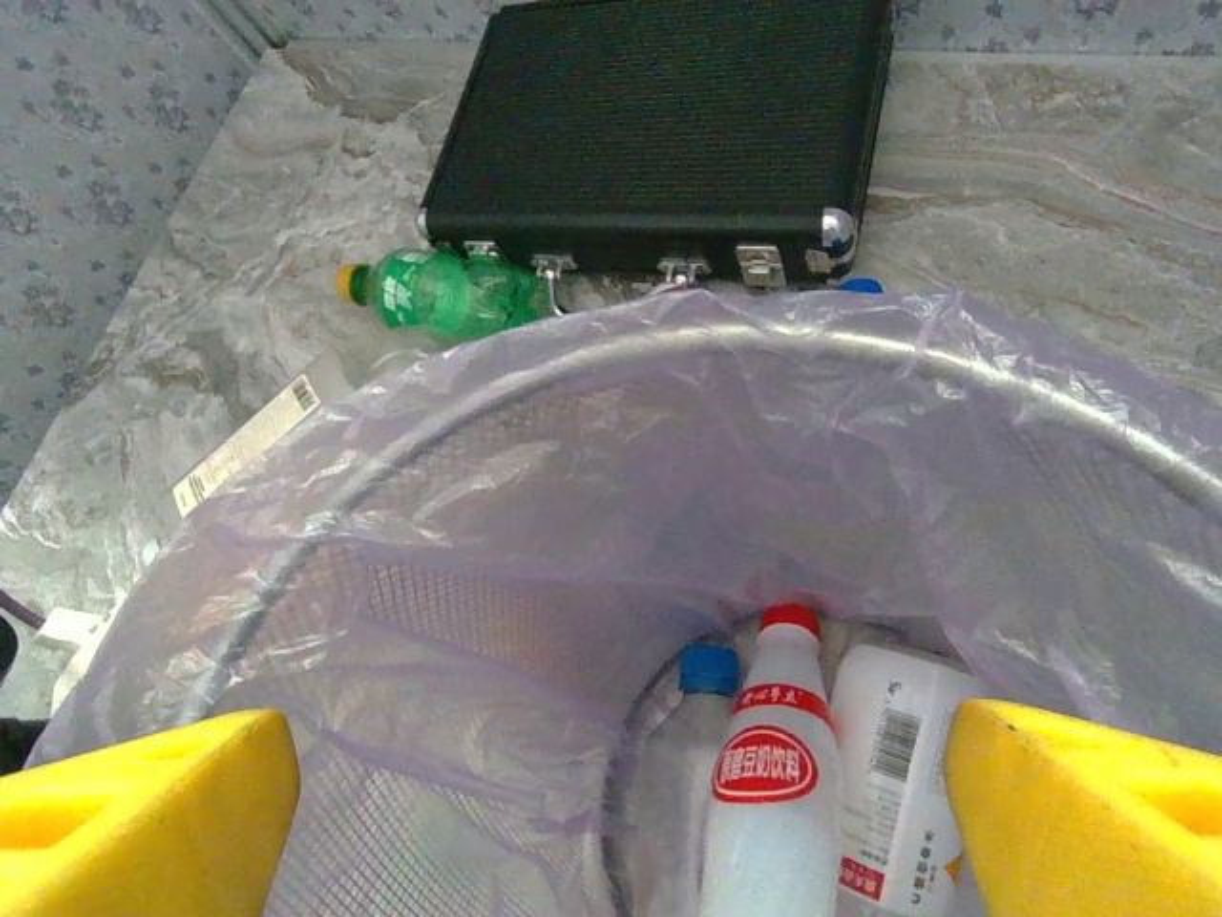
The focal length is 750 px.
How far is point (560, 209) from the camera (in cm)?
48.2
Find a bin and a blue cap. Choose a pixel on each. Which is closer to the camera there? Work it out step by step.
Bin: pixel (455, 574), depth ≈ 20.9 cm
Blue cap: pixel (707, 667), depth ≈ 38.2 cm
Comparison: 20.9 < 38.2
Answer: bin
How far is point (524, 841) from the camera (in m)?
0.31
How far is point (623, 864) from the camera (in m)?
0.38
